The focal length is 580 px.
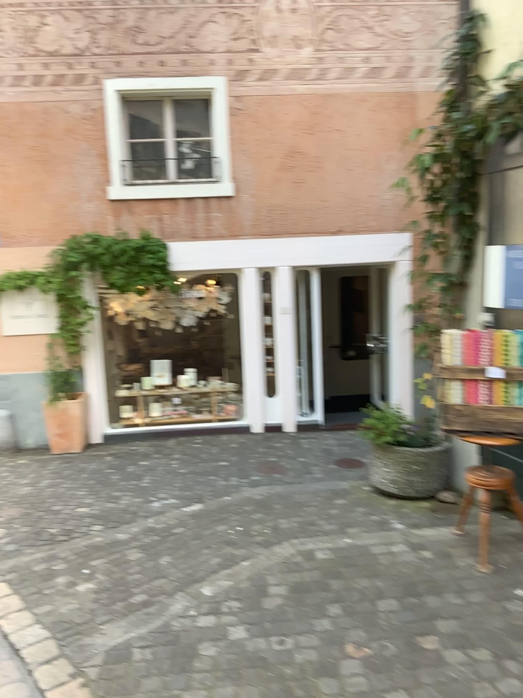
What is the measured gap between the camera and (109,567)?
3473mm

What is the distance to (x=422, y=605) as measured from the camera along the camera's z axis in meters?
2.72

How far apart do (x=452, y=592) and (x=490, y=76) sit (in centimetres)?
341

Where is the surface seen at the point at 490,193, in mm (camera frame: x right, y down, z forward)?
(1616, -1087, 4137)

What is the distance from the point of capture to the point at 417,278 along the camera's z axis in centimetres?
493

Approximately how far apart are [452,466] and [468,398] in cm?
157

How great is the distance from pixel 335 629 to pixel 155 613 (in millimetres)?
881

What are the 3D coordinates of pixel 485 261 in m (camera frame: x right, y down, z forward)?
(1.61, -0.62, 4.22)

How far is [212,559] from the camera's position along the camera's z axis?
3449mm

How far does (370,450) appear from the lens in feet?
15.5

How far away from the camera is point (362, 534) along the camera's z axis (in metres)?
3.65

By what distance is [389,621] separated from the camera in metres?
2.62

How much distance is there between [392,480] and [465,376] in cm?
176

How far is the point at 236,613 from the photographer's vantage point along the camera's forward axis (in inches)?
108

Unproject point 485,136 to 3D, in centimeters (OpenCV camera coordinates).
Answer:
(157, -149, 412)

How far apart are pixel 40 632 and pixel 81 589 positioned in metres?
0.44

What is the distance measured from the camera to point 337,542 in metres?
3.47
